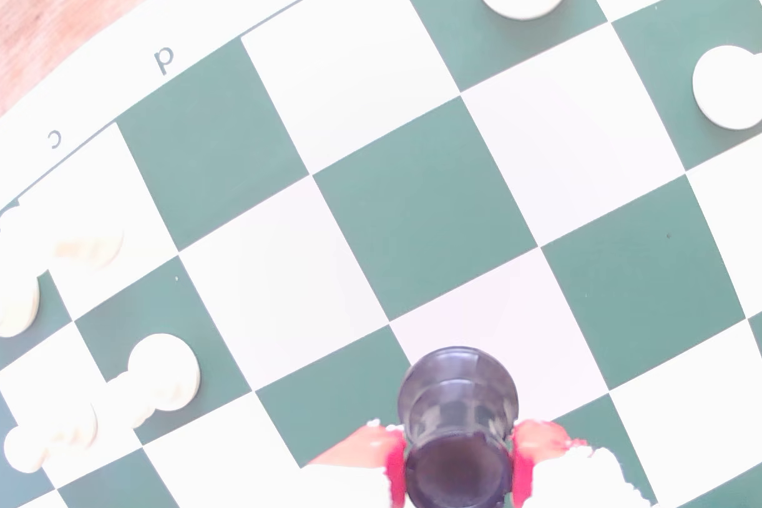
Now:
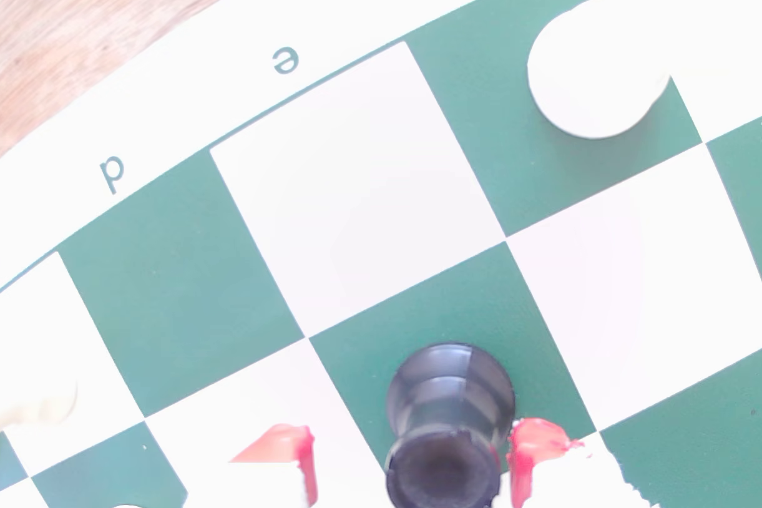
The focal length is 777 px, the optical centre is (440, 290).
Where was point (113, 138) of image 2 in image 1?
[165, 33]
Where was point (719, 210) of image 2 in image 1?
[625, 71]
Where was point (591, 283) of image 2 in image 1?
[527, 126]
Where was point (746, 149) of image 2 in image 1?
[645, 26]
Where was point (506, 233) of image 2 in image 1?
[460, 90]
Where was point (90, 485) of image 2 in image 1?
[126, 318]
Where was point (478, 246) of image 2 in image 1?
[439, 100]
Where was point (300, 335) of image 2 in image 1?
[305, 173]
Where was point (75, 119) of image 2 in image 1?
[135, 22]
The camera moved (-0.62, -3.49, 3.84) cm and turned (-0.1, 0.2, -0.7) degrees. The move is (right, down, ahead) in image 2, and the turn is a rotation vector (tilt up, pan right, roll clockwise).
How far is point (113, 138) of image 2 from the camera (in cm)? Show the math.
Same point in image 1: (165, 33)
Lens distortion: too large to triangulate
Depth ≈ 12.6 cm
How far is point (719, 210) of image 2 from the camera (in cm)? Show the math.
Same point in image 1: (625, 71)
Lens distortion: too large to triangulate
Depth ≈ 12.3 cm
